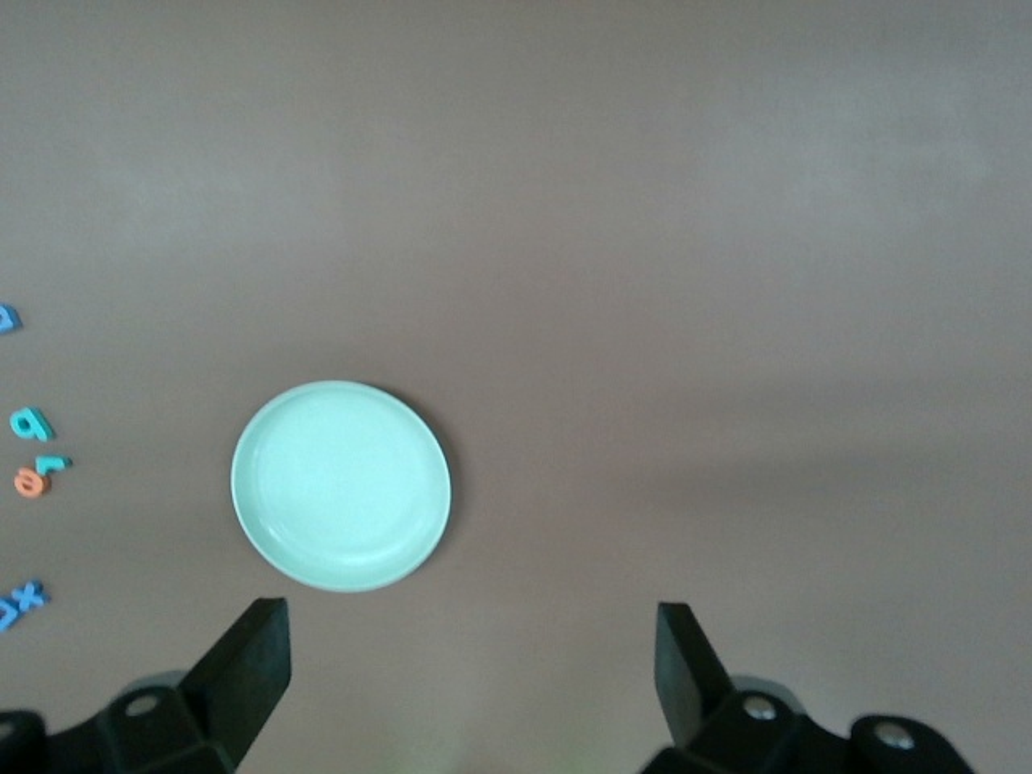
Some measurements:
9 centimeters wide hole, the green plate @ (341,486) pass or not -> No
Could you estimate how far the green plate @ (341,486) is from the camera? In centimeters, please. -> About 58.3 centimeters
